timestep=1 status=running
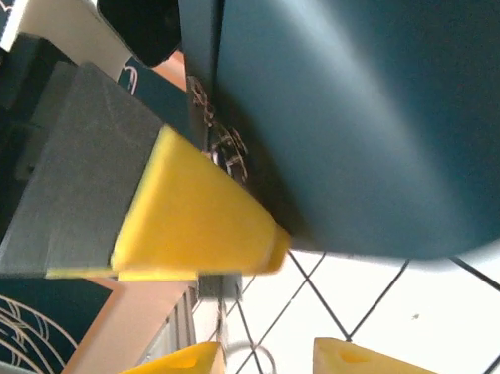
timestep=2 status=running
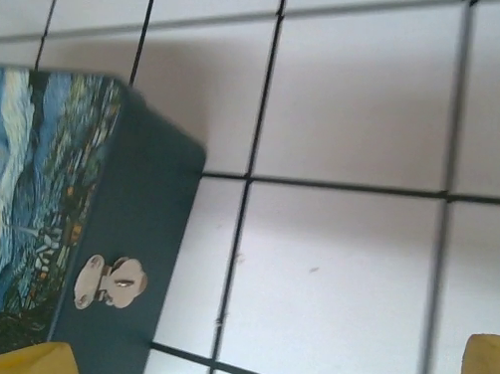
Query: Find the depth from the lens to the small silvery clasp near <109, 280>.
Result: Approx. 17.4 centimeters
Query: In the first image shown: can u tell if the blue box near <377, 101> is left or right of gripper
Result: Right
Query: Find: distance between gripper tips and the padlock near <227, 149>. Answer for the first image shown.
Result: Approx. 5.8 centimeters
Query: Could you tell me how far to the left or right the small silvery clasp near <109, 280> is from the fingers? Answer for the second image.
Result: Left: 6.8 centimeters
